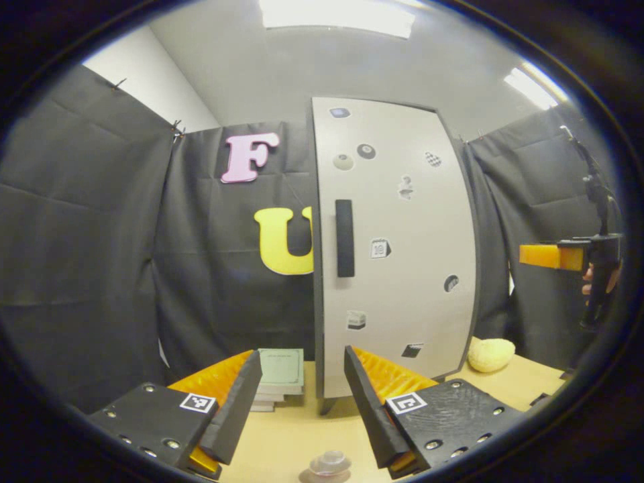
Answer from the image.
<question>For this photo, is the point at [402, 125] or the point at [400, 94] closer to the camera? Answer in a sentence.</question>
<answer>In the comparison between the point at [402, 125] and the point at [400, 94], the closer to the camera is the point at [402, 125].</answer>
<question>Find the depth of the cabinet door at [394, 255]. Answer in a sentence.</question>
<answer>The distance between the lens and the cabinet door at [394, 255] is 0.420m.</answer>
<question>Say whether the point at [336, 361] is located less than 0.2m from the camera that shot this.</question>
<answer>no</answer>
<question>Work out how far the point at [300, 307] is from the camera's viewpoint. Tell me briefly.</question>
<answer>The point at [300, 307] lies at roughly 0.895m from the camera.</answer>
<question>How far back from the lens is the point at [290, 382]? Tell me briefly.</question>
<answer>The point at [290, 382] is at a depth of 0.489m.</answer>
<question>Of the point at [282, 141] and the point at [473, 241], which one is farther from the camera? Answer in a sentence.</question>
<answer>Between the point at [473, 241] and the point at [282, 141], the object deeper in the scene is the point at [282, 141].</answer>
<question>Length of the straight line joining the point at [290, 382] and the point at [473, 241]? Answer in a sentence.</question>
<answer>The Euclidean distance from the point at [290, 382] to the point at [473, 241] measures 0.651m.</answer>
